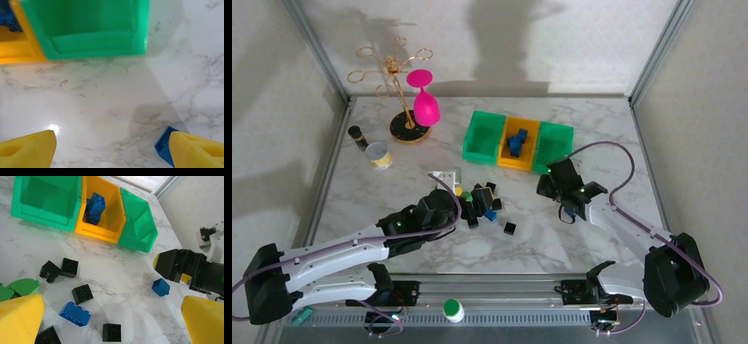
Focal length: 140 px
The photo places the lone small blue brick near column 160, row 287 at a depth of 38.9 cm.
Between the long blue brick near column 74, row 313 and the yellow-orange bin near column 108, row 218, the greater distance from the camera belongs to the yellow-orange bin.
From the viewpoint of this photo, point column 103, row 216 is 43.7 cm away.
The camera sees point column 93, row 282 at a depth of 31.4 cm.
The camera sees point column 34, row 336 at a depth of 8.6 cm.
